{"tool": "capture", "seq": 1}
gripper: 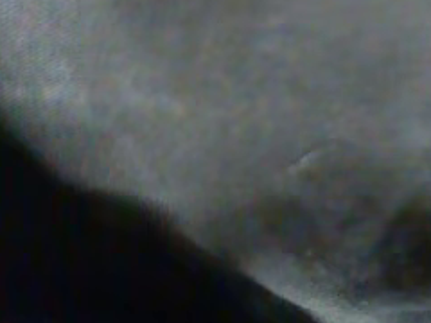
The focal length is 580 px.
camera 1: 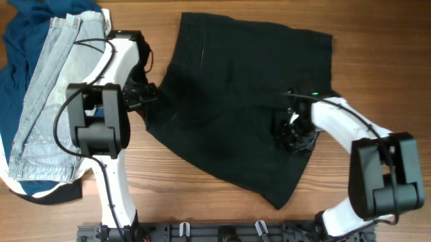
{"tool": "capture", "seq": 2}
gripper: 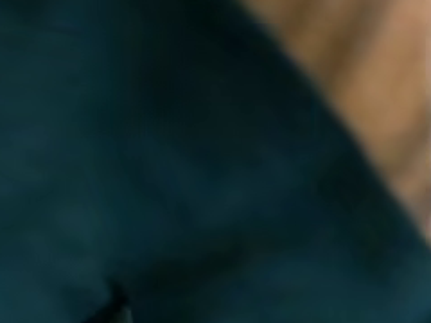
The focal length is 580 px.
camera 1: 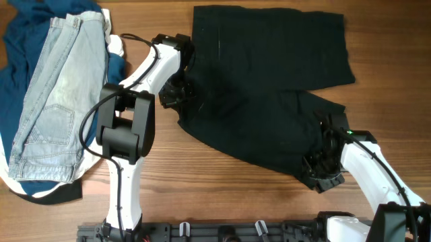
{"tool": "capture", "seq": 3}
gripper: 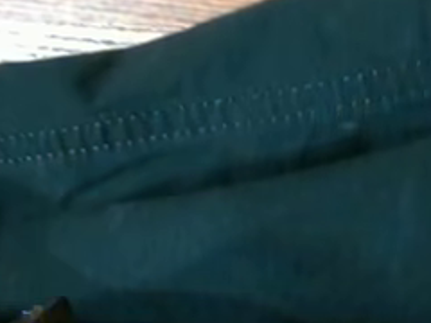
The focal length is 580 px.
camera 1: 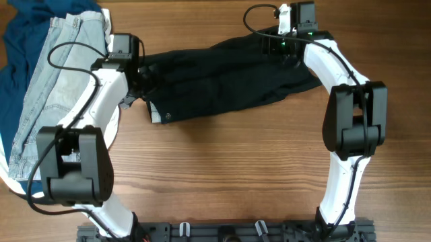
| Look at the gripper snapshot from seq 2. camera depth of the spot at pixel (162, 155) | 87mm |
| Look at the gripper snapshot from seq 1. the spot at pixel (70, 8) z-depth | 94mm |
